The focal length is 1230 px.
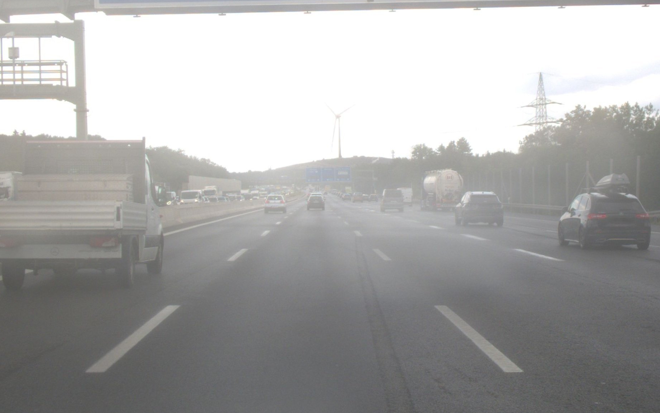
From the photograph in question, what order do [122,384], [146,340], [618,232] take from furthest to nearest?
[618,232]
[146,340]
[122,384]

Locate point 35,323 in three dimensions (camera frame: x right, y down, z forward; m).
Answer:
(-3.44, 1.35, 14.40)

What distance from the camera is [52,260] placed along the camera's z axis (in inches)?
646

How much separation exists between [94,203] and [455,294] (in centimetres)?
552

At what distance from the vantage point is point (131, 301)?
57.0 ft

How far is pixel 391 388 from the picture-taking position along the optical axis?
9705mm

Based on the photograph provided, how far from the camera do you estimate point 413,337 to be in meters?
13.0

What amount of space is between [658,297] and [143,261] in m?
7.89

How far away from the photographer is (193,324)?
46.5 ft

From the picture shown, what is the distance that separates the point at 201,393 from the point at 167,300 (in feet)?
27.7

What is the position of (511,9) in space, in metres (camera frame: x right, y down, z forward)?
(4.04, -4.35, 27.32)

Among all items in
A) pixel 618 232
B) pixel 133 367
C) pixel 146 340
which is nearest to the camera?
pixel 133 367

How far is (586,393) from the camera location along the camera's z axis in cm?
946

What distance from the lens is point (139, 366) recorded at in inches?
423

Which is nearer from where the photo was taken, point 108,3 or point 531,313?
point 531,313

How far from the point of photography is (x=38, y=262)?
53.7 ft

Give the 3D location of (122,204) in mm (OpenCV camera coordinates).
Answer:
(-3063, -33, 18138)

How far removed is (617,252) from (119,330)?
1987 cm

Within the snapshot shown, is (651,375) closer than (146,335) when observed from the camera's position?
Yes

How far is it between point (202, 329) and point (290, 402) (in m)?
4.85

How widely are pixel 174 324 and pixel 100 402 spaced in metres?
5.24

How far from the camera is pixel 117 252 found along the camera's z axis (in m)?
16.7

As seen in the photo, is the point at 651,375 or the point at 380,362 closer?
the point at 651,375
